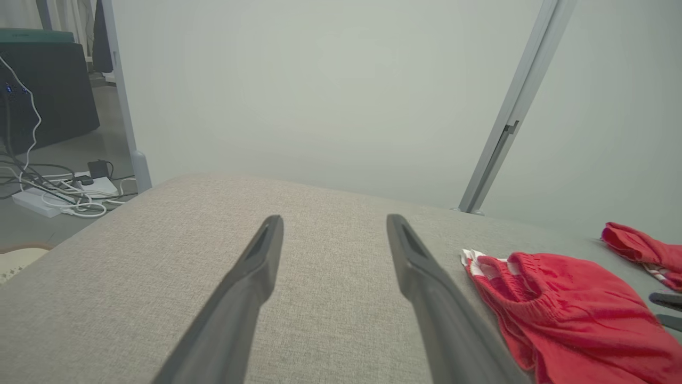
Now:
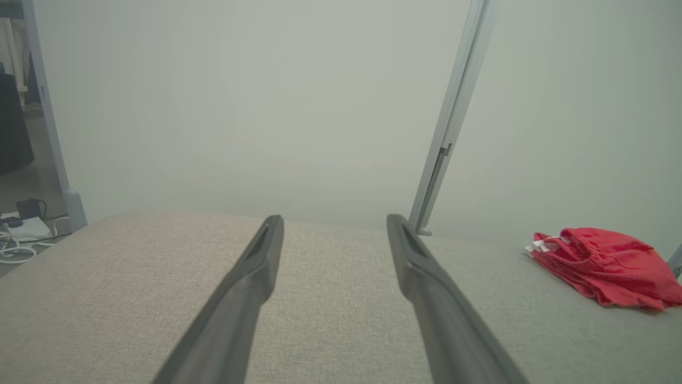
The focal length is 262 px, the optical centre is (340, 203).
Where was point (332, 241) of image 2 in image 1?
[393, 211]
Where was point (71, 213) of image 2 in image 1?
[137, 173]
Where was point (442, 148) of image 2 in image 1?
[507, 126]
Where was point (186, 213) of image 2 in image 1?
[250, 176]
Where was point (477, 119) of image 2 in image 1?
[552, 91]
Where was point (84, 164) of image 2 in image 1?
[151, 128]
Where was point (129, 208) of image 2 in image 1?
[189, 172]
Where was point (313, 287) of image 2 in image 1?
[382, 252]
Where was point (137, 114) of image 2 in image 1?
[200, 79]
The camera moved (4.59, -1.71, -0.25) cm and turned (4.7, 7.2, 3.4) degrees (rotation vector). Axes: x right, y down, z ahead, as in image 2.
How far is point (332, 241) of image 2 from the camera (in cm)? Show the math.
In image 1: (393, 211)
Lens distortion: small
Without the rotation = (393, 211) rotated by (-4.7, -7.2, -3.4) degrees = (361, 230)
Disparity in x = 361 - 332 = 29 px
Pixels from centre = 361 - 340 = 21 px
Depth = (focal length * move right - pixels from centre * move ahead) / disparity = (262 * 4.59 - 21 * (-0.25)) / 29 = (1202.58 - (-5.25)) / 29 = 1207.83 / 29 = 41.6 cm
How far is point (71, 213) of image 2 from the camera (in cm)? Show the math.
In image 1: (137, 173)
Lens distortion: too large to triangulate
Estimated depth: about 72.2 cm
